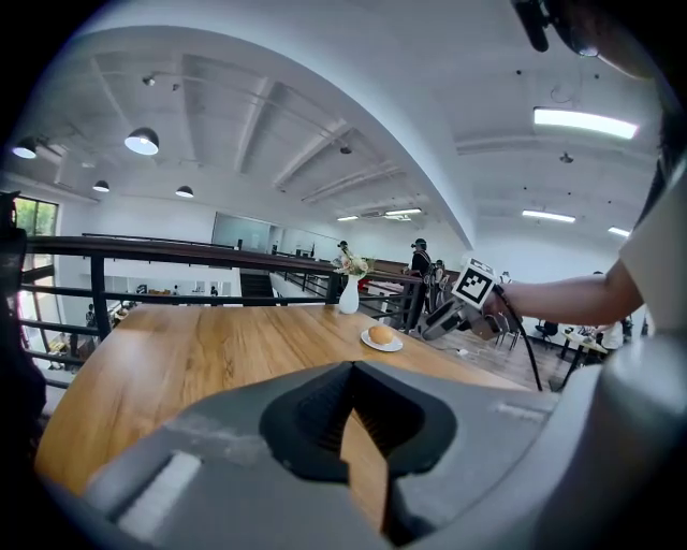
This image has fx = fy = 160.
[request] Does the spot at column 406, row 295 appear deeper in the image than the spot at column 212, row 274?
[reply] no
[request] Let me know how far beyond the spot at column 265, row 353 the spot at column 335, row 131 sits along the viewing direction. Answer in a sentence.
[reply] The spot at column 335, row 131 sits deeper in the scene than the spot at column 265, row 353, by 6.6 feet.
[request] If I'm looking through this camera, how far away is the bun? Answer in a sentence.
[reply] The distance between the lens and the bun is 1.7 feet.
